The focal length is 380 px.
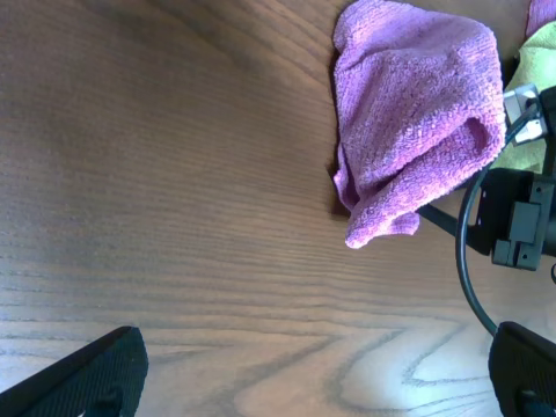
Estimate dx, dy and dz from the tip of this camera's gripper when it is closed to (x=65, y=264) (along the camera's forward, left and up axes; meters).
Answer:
(0.105, 0.115, 0.005)

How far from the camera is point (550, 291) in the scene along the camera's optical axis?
52.7 cm

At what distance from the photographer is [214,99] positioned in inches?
9.38

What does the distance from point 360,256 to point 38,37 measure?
0.25m

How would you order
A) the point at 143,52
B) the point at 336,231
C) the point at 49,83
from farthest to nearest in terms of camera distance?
1. the point at 336,231
2. the point at 143,52
3. the point at 49,83

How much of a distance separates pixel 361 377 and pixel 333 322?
6.4 centimetres

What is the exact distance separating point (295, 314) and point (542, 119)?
223 millimetres

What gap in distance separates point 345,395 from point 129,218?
0.735 ft

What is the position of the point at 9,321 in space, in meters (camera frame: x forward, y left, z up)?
(0.188, 0.126, -0.053)

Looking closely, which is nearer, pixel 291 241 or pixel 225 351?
pixel 225 351

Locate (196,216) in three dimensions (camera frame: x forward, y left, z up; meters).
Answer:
(0.235, 0.049, -0.005)

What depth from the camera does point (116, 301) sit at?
0.21m

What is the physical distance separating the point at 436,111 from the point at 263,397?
0.730 feet

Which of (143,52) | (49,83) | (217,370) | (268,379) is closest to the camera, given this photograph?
(49,83)

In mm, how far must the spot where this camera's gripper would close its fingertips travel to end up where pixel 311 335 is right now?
201

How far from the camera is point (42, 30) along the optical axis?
191 mm

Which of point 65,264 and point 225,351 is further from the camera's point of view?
point 225,351

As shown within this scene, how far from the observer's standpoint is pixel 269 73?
25.8 centimetres

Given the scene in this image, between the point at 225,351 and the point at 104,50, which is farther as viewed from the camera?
the point at 225,351

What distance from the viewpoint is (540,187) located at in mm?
227

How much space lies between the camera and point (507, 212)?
0.809ft

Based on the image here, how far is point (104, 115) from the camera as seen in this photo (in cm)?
20.6

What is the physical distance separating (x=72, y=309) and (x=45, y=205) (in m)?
0.06

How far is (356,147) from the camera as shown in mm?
267

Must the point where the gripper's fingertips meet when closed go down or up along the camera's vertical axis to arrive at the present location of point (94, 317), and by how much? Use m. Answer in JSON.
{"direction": "down", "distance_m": 0.024}

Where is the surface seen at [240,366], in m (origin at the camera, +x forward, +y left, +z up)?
(0.254, 0.024, -0.106)

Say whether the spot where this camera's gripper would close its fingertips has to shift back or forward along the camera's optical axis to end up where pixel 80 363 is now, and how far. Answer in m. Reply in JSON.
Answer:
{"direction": "back", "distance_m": 0.019}
